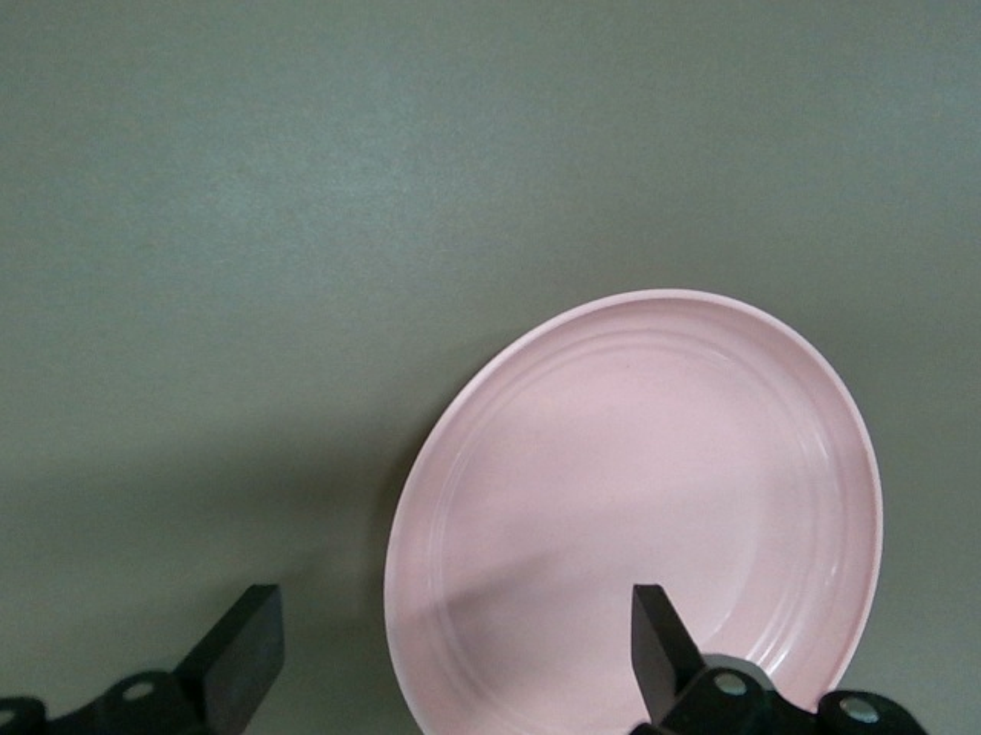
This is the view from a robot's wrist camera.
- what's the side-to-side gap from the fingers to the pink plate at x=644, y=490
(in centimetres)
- 6.9 centimetres to the right
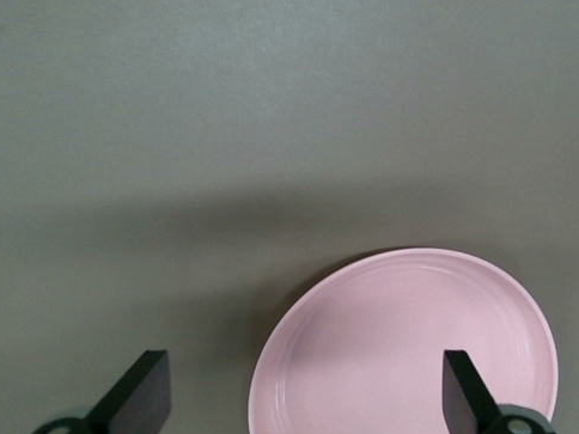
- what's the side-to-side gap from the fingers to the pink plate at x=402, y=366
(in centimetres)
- 5.4 centimetres to the right
